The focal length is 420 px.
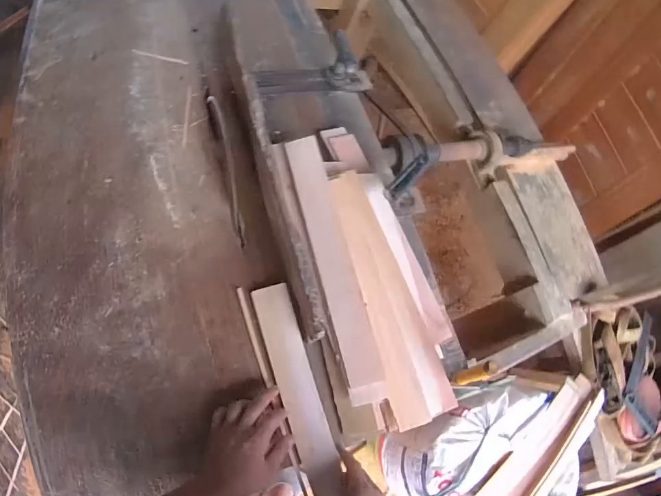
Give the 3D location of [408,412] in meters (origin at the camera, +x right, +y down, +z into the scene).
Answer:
(0.110, 0.231, 0.554)

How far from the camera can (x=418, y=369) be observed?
0.570 meters

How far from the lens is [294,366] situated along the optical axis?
579mm

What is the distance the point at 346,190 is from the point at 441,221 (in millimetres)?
1324

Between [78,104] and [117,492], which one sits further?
[78,104]

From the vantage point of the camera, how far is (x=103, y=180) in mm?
600

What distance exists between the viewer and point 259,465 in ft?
1.490

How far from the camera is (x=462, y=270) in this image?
1.810 m

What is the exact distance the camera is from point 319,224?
62.3cm

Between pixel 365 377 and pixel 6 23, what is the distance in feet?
8.768

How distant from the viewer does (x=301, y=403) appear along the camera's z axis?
0.558 m

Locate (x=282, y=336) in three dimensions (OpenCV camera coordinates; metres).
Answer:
(-0.068, 0.126, 0.592)

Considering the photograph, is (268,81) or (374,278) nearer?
(374,278)

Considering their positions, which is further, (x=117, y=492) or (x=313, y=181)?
(x=313, y=181)

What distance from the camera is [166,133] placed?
2.172ft

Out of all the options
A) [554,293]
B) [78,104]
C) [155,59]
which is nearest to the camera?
[78,104]

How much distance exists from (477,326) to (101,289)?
833 millimetres

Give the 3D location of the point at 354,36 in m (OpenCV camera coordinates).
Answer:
(0.093, -0.773, 1.401)

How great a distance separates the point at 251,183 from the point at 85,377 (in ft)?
1.327

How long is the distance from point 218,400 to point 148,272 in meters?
0.207

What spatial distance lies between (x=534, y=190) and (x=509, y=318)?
1.370 ft

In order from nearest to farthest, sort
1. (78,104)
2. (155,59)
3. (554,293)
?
(78,104) < (155,59) < (554,293)

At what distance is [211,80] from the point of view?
737 mm
